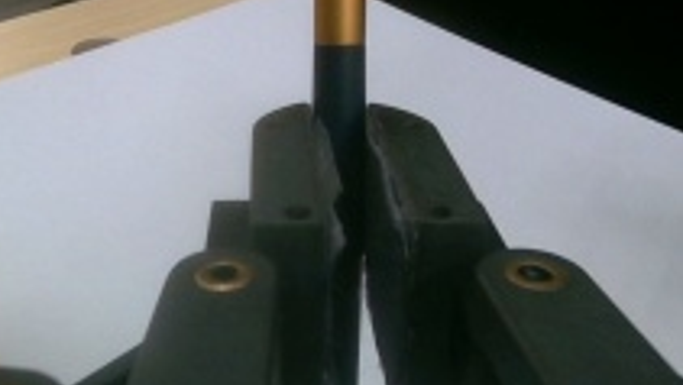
distance camera to the spot at (x=114, y=98): 0.43 metres
distance camera to the spot at (x=11, y=30): 0.51 metres
distance camera to the spot at (x=422, y=305): 0.08 metres
distance camera to the spot at (x=315, y=234): 0.07 metres
